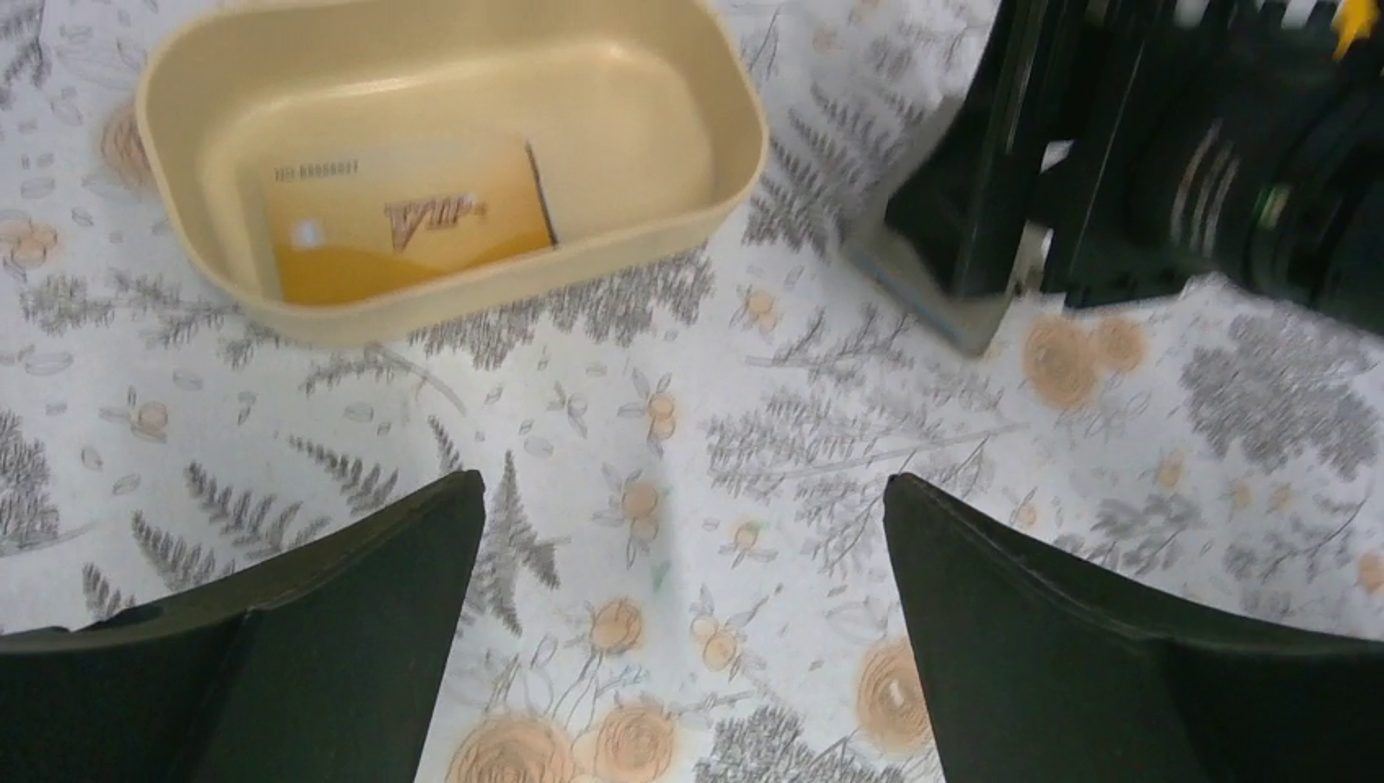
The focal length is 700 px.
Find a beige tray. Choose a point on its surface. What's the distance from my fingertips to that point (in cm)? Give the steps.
Where the fingertips would meet: at (685, 487), depth ≈ 14.9 cm
Beige tray: at (612, 77), depth ≈ 28.8 cm
Forward = object depth - fingertip depth = 28.8 - 14.9 = 13.9 cm
Right of the fingertips ≈ -3.2 cm
Down from the fingertips ≈ -15.1 cm
Total distance = √(forward² + right² + down²) = √(13.9² + (-3.2)² + (-15.1)²) = 20.8 cm
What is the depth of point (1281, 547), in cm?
34.9
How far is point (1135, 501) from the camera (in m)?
0.326
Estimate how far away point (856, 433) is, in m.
0.288
